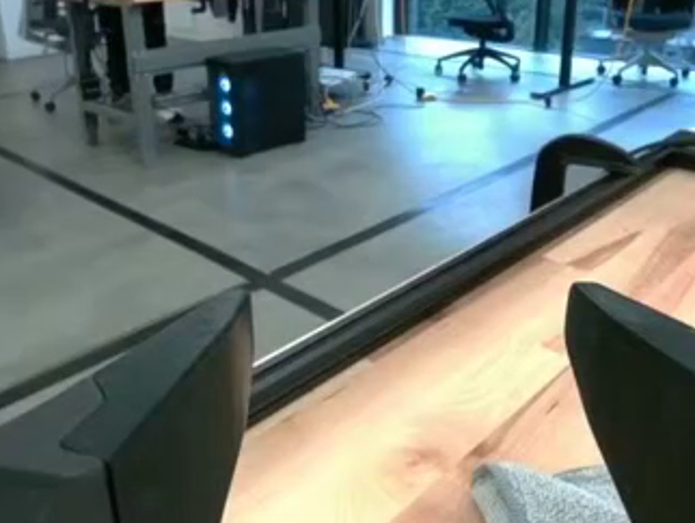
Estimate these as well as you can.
Question: To get the grey cloth near [557, 521] straight ahead of the gripper, up or down in its camera view?
Answer: down

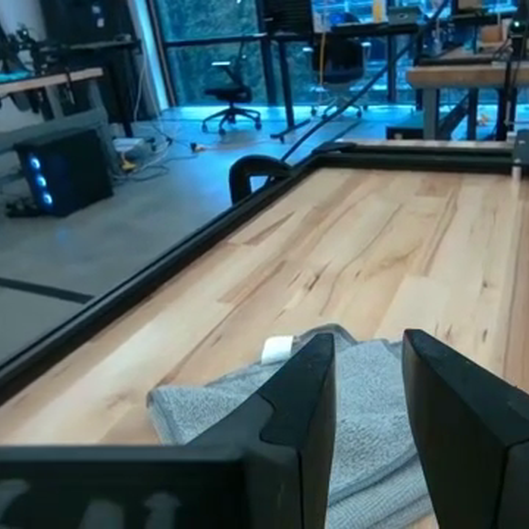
Question: To get the grey cloth near [378, 498] straight ahead of the gripper, up or down in its camera view?
Answer: down

